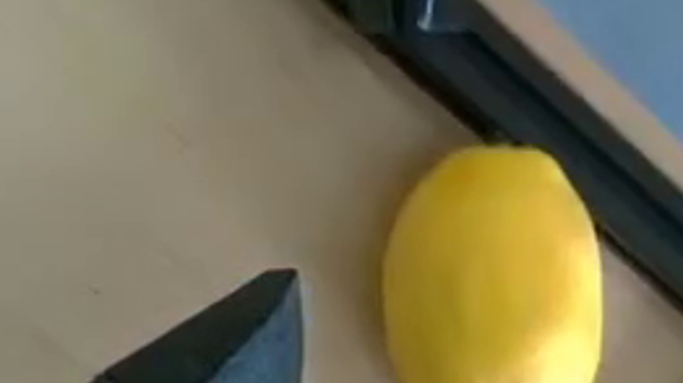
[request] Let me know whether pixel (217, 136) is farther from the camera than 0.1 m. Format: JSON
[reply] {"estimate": true}
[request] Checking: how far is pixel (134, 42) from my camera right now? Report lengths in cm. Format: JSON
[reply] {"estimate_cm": 19.5}
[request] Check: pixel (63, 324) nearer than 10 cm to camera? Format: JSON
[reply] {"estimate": false}
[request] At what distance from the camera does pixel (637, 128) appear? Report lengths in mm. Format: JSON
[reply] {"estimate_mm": 202}
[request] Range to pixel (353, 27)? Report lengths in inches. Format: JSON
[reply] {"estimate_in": 8.0}
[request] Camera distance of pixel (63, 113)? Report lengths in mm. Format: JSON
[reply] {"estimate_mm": 193}
